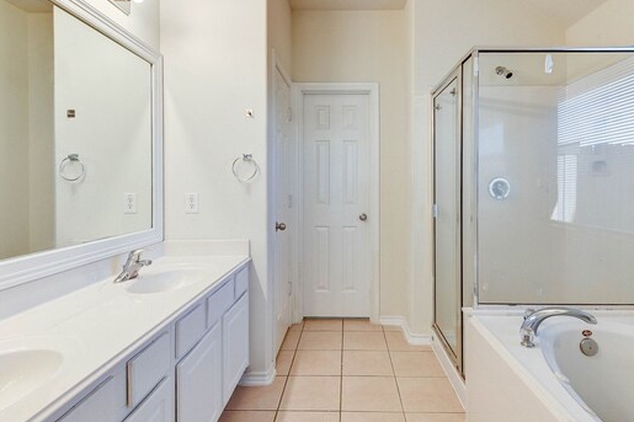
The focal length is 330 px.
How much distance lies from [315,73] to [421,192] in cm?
136

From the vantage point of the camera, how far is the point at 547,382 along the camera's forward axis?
1068 millimetres

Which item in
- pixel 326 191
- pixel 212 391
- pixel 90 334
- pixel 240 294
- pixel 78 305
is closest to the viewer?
pixel 90 334

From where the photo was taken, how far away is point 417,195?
253 cm

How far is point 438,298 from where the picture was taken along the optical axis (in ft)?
7.98

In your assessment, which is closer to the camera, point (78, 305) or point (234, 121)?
point (78, 305)

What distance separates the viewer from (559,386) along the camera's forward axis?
1.04 m

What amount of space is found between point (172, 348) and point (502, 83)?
7.14 feet

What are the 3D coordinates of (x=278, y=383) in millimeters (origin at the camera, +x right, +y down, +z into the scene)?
(-225, 1038, 2059)

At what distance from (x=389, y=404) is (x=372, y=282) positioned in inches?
44.9

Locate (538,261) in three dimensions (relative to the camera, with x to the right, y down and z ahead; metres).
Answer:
(1.39, 0.31, 2.03)

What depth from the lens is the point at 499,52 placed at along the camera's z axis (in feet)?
5.71

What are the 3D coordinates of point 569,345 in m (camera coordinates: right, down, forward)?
(1.12, 0.59, 1.44)

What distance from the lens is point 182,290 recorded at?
137 centimetres

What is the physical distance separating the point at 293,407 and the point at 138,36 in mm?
2151

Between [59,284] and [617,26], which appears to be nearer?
[59,284]

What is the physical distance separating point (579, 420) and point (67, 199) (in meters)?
1.89

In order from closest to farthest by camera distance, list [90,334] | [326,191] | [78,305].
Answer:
[90,334] → [78,305] → [326,191]

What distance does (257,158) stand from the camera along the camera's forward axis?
1954 millimetres

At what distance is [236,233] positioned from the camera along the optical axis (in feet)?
6.53

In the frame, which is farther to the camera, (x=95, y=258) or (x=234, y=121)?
(x=234, y=121)

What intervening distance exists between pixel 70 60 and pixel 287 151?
4.85 feet

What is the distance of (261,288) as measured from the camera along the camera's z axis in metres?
2.01
